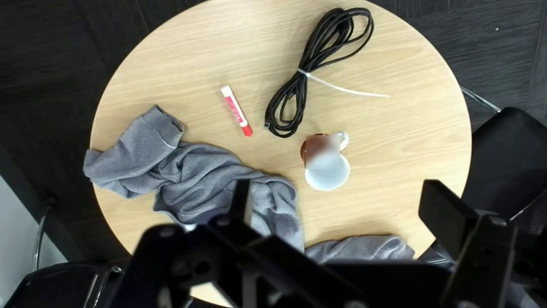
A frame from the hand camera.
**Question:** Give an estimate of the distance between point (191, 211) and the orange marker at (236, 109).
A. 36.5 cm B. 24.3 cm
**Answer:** B

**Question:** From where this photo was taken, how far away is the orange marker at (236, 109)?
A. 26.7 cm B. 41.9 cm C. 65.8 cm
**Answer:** C

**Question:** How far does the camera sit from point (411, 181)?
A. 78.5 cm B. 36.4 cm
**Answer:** A

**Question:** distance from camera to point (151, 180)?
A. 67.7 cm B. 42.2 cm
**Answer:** A

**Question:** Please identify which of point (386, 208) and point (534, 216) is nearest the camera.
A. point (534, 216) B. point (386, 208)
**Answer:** B

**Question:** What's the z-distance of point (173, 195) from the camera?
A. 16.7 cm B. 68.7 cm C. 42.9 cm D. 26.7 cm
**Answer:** B

